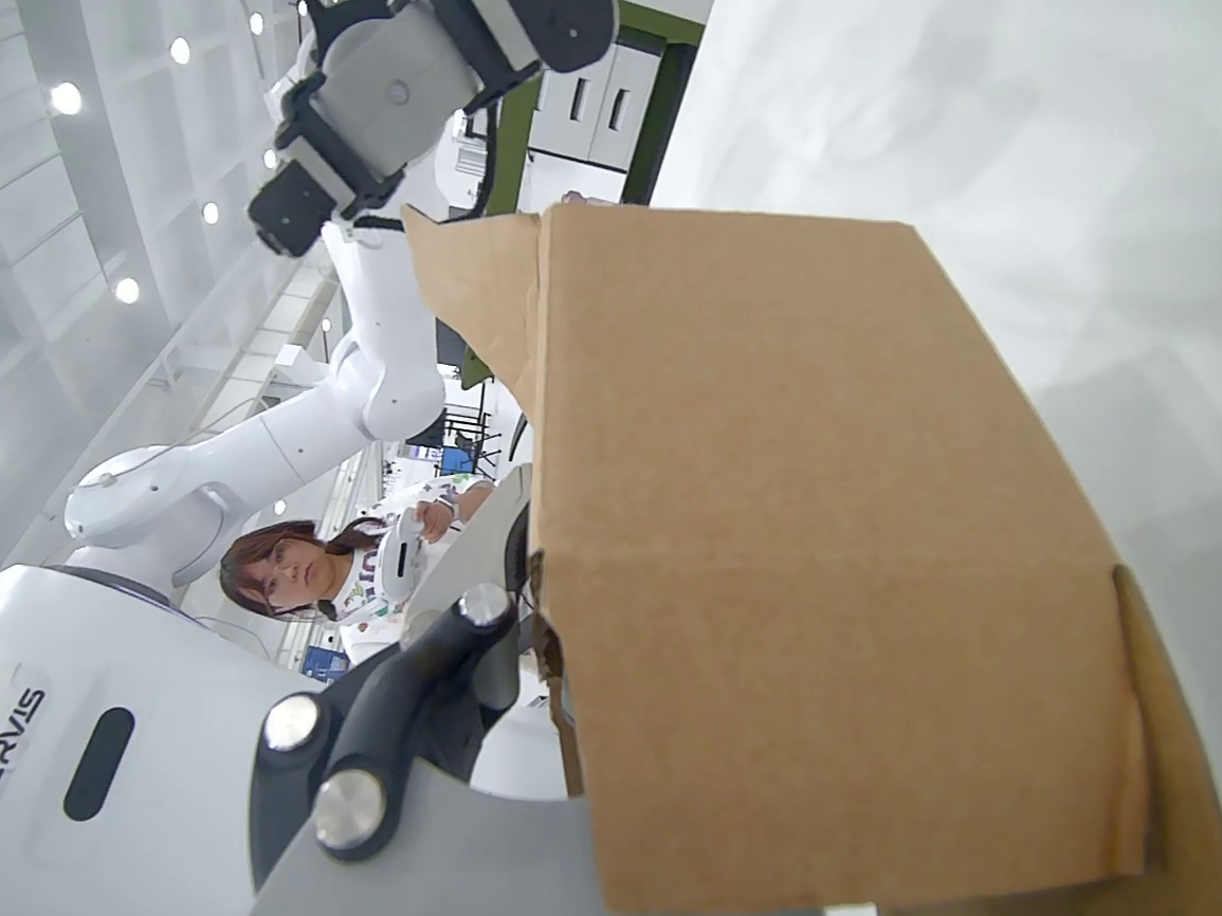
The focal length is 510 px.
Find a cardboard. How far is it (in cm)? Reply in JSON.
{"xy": [885, 628], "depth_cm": 6.1}
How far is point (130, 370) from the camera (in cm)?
418.4
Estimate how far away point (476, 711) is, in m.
0.077
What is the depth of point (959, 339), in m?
0.088
